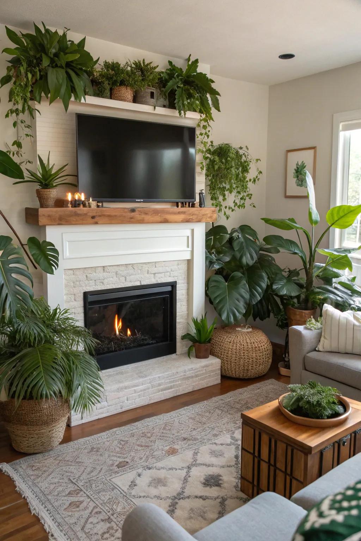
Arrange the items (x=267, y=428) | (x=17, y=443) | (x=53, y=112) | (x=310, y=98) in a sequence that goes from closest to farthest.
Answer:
(x=267, y=428), (x=17, y=443), (x=53, y=112), (x=310, y=98)

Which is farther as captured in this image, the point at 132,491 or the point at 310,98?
the point at 310,98

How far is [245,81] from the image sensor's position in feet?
15.0

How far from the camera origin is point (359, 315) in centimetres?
320

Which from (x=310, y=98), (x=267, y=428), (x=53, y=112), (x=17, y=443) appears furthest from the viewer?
(x=310, y=98)

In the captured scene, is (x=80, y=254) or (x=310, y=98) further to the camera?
(x=310, y=98)

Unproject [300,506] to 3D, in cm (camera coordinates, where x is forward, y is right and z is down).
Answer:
(164, 43, 84)

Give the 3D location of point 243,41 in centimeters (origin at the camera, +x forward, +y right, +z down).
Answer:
(346, 47, -172)

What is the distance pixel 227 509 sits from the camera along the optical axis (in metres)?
2.23

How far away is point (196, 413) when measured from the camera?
326 centimetres

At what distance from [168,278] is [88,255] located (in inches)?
31.2

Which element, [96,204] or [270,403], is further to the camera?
[96,204]

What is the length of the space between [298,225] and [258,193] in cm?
109

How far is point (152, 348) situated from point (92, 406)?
31.7 inches

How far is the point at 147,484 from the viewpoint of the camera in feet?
7.94

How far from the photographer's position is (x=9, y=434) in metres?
2.76

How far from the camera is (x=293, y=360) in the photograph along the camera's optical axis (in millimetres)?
3361

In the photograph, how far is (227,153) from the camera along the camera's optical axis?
4152 millimetres

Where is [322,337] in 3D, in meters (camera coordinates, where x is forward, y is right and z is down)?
(3.28, 1.01, 0.48)

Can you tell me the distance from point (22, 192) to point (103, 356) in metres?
1.36

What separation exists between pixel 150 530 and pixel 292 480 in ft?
3.65

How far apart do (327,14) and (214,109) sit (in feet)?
4.92

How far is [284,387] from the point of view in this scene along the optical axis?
375 centimetres
